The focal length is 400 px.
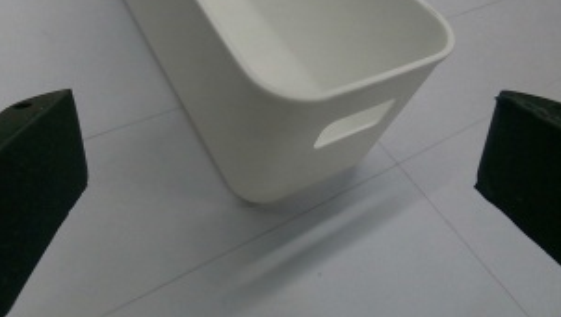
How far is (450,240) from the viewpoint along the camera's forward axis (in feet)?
0.744

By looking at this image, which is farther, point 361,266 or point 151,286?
point 361,266

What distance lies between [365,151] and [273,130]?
0.086 m

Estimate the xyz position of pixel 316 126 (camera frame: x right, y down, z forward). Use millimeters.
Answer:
(14, -12, 155)

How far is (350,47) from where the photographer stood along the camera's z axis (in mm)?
228

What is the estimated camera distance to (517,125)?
82 mm

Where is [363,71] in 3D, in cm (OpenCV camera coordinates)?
(4.6, -4.9, 22.6)

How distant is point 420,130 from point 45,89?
0.772 ft

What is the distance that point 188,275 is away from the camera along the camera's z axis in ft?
0.620

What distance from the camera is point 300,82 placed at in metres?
0.268

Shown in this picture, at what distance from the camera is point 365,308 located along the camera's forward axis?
197 mm

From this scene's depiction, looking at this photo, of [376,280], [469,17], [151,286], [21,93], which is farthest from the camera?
[469,17]

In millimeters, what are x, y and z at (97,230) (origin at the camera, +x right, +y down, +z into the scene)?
(-89, 35, 192)

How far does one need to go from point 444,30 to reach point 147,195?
16.1 centimetres

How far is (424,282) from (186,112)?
0.161m

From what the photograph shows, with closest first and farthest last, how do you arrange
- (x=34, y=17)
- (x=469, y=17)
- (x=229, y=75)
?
1. (x=229, y=75)
2. (x=34, y=17)
3. (x=469, y=17)

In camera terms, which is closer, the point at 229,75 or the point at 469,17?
the point at 229,75

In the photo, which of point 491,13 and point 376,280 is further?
point 491,13

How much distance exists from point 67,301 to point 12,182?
0.133 metres

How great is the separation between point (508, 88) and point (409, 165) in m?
0.123

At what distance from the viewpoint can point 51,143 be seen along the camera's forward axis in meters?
0.076

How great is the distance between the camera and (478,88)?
11.86 inches

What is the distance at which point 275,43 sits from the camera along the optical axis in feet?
0.932
